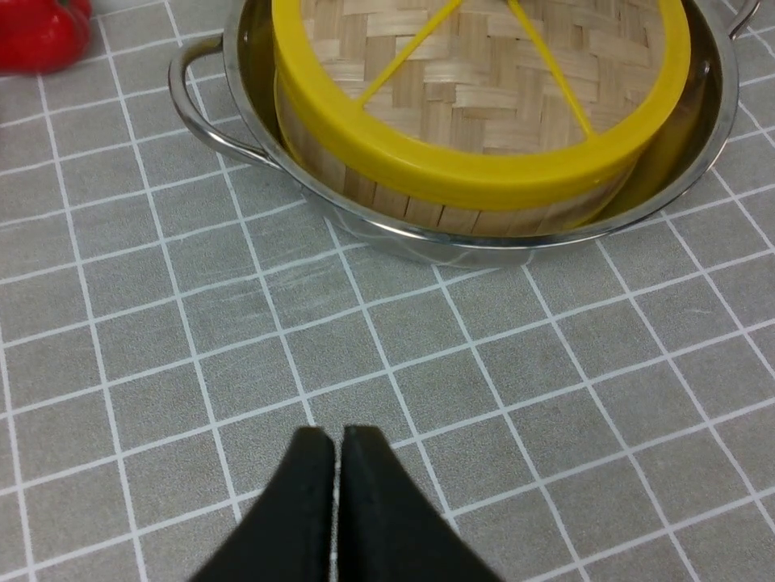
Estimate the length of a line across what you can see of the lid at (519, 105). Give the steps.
Actual size: about 19.0 cm
Edge pixels: (292, 105), (674, 105)
Size in pixels = 674 - 292 = 382 px
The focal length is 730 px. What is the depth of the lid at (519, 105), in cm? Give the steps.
Depth = focal length * actual size / size in pixels = 730 * 19.0 / 382 = 36.3 cm
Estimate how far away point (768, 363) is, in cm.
38.9
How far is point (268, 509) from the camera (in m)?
0.088
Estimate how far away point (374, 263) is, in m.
0.412
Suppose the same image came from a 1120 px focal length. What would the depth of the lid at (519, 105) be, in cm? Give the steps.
Depth = focal length * actual size / size in pixels = 1120 * 19.0 / 382 = 55.7 cm
